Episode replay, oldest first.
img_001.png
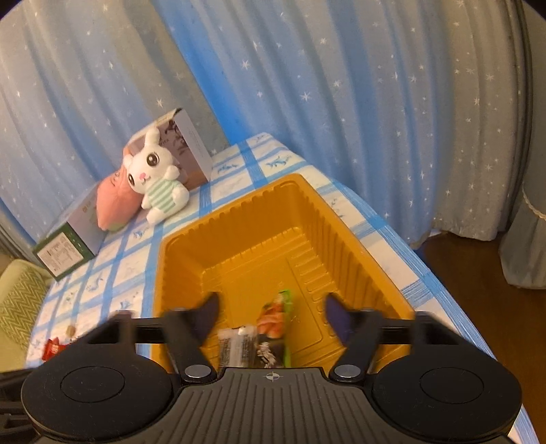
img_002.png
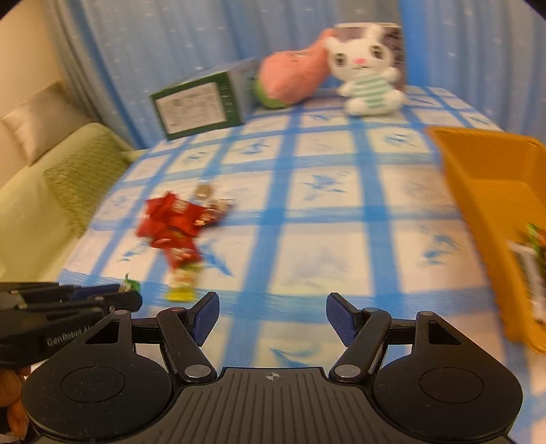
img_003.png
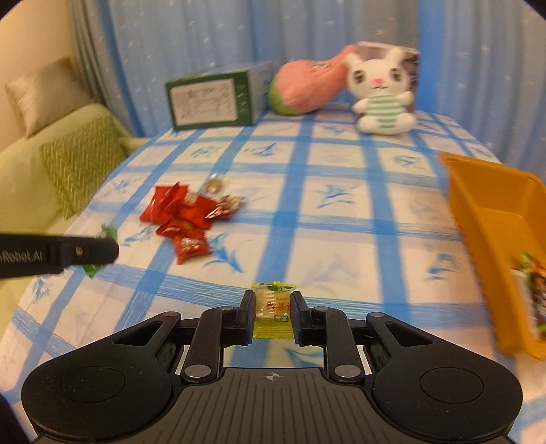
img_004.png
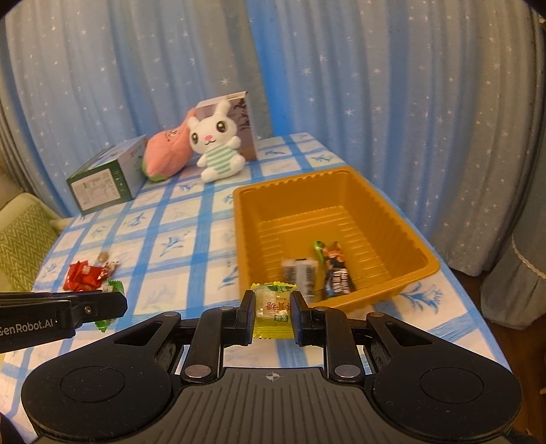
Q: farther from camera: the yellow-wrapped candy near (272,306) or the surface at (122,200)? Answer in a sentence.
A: That's the surface at (122,200).
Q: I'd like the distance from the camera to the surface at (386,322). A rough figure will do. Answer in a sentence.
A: It's roughly 3 inches from the lens.
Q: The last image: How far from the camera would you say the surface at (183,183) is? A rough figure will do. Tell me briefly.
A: Close to 25 inches.
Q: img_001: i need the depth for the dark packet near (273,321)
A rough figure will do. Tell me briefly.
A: Close to 9 inches.
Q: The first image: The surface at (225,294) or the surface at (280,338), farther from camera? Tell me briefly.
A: Farther: the surface at (225,294)
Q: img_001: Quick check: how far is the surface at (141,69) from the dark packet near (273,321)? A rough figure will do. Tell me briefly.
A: Estimated: 28 inches.
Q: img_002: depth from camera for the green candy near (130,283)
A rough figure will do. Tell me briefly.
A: Roughly 8 inches.
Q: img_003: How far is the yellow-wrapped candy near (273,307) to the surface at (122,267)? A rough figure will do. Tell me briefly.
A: Just about 9 inches.
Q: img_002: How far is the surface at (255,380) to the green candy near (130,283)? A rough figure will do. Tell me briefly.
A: Approximately 8 inches.
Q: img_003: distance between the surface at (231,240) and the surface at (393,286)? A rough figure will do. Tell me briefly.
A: Around 7 inches, point to point.
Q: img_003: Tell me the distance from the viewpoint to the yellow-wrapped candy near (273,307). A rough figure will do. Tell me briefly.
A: About 5 inches.
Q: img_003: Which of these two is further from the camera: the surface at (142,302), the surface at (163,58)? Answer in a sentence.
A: That's the surface at (163,58).
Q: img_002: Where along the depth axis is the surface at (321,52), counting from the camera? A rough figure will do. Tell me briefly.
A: Depth: 17 inches.
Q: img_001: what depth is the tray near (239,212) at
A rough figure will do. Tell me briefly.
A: Depth: 13 inches.
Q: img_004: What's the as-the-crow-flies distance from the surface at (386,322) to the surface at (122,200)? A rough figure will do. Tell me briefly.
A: Best guess: 28 inches.
